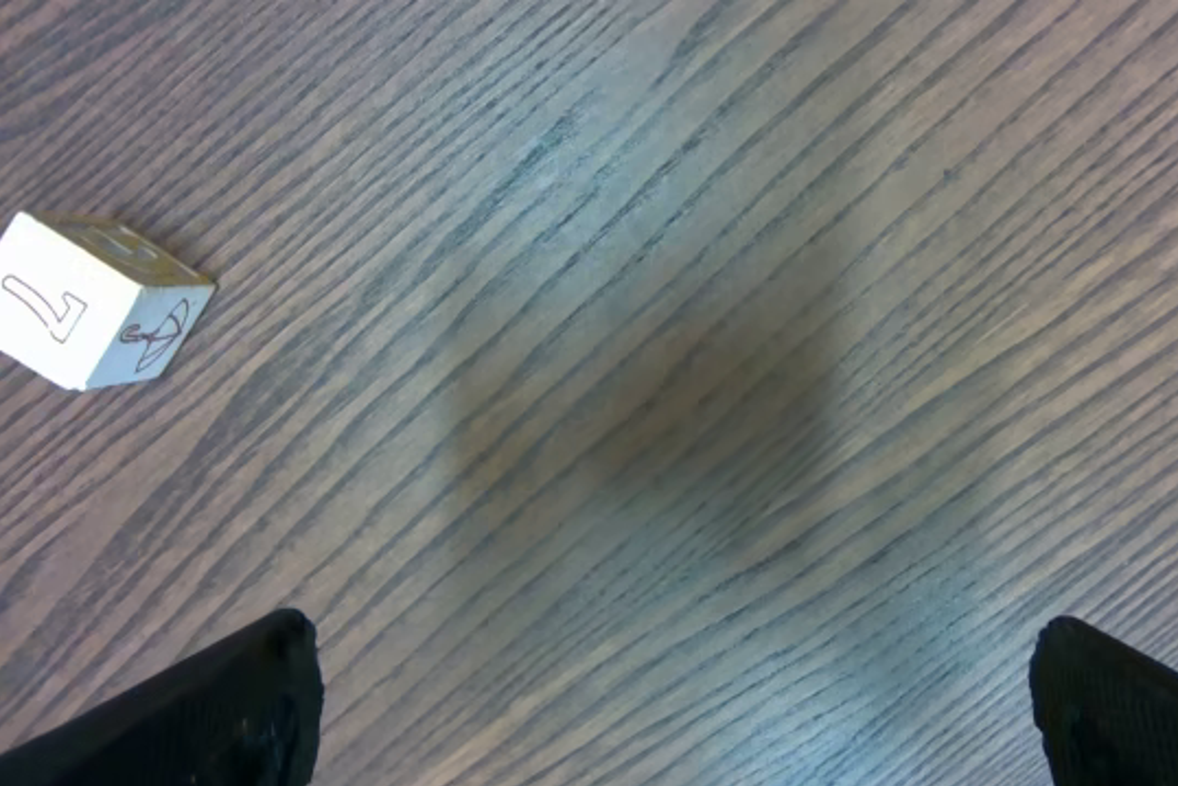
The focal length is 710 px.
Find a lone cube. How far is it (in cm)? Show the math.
Pixel: (97, 301)
Opposite edges: (39, 376), (129, 228)
Span in the image = √((129 − 39)² + (376 − 228)²) = 173 px
Real span ≈ 4.2 cm
Distance = focal length × real span ÷ span in the image = 710 × 4.2 ÷ 173 = 17.2 cm
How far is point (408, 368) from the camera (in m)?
0.193
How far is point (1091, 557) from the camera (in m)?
0.211
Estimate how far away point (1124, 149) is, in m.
0.194
